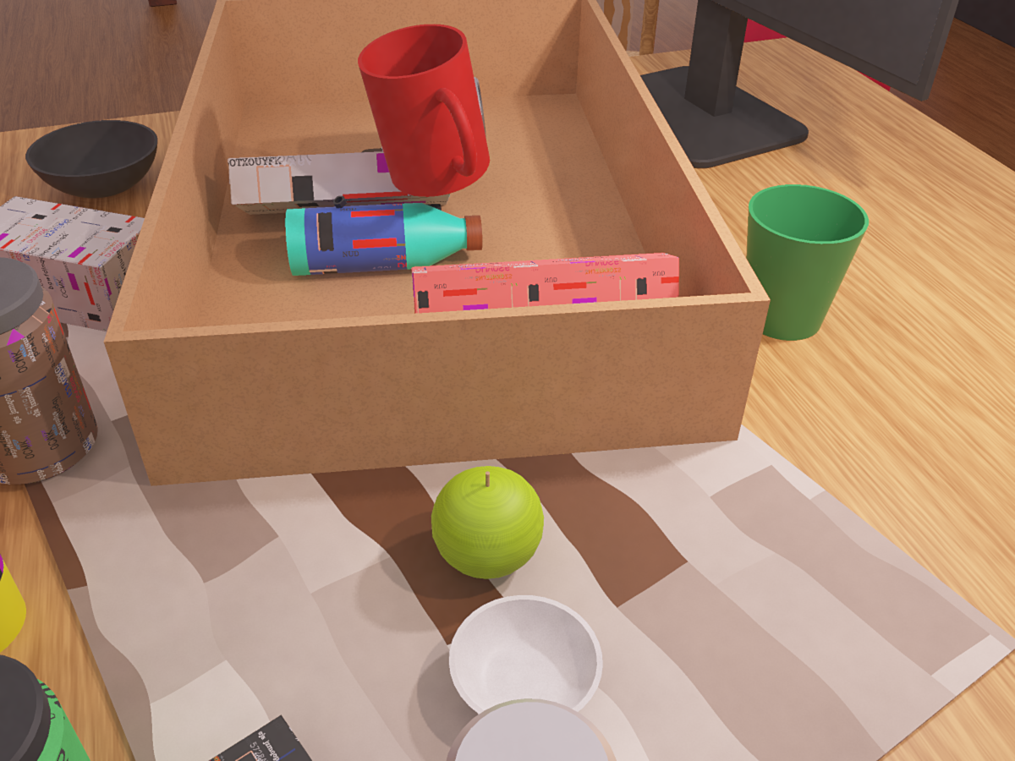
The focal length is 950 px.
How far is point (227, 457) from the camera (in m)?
0.616
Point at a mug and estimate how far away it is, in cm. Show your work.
Location: (425, 108)
Edge pixels: (407, 27), (441, 195)
Size in the image = √((441 − 407)² + (195 − 27)²) = 171 px
Physical size ≈ 13.3 cm
Distance = focal length × physical size / size in the image = 950 × 13.3 / 171 = 73.9 cm
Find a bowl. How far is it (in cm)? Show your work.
Location: (525, 654)
Edge pixels: (449, 656), (600, 652)
Size in the image = √((600 − 449)² + (656 − 652)²) = 151 px
Physical size ≈ 8.1 cm
Distance = focal length × physical size / size in the image = 950 × 8.1 / 151 = 51.0 cm
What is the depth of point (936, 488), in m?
0.636
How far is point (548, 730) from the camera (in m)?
0.362
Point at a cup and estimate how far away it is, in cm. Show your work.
Location: (800, 263)
Edge pixels: (802, 339), (809, 185)
Size in the image = √((809 − 802)² + (339 − 185)²) = 154 px
Physical size ≈ 12.2 cm
Distance = focal length × physical size / size in the image = 950 × 12.2 / 154 = 75.3 cm
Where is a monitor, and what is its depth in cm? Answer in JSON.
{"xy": [825, 26], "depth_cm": 86.6}
